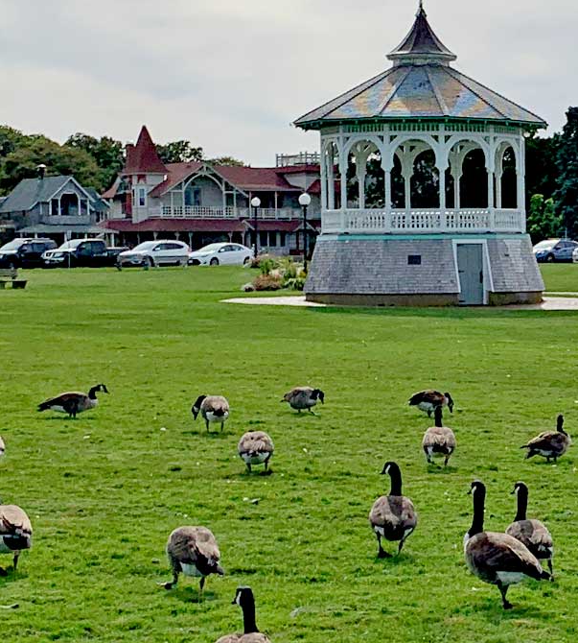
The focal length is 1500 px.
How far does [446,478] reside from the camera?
15.9 metres

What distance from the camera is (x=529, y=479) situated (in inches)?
619

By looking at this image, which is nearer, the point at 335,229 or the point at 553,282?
the point at 335,229

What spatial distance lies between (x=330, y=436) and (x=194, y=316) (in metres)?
23.6

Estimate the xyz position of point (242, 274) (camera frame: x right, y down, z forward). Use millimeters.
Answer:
(-2243, -2266, 73413)

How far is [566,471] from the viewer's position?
1619 cm

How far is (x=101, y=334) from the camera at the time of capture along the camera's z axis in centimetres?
3517

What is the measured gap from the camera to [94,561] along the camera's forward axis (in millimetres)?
12332

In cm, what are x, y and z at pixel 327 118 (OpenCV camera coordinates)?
(121, -637, 4739)

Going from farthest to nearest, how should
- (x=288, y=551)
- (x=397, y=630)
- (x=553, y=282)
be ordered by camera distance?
1. (x=553, y=282)
2. (x=288, y=551)
3. (x=397, y=630)

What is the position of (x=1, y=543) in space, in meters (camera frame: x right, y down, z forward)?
(-2.23, 1.72, 11.66)

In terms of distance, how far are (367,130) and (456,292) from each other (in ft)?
19.2

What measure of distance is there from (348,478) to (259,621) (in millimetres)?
5500

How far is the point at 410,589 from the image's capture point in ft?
37.6

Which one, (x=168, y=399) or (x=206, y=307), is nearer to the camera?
(x=168, y=399)

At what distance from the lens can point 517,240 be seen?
4893 centimetres

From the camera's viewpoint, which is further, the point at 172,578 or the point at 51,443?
the point at 51,443

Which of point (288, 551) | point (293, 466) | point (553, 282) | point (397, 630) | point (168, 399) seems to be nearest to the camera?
point (397, 630)

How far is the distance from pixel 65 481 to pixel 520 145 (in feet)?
119

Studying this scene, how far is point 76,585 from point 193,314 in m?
31.5

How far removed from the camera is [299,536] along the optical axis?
13165 mm

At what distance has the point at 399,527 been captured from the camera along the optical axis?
12.2 m

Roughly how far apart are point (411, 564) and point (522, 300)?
3647cm
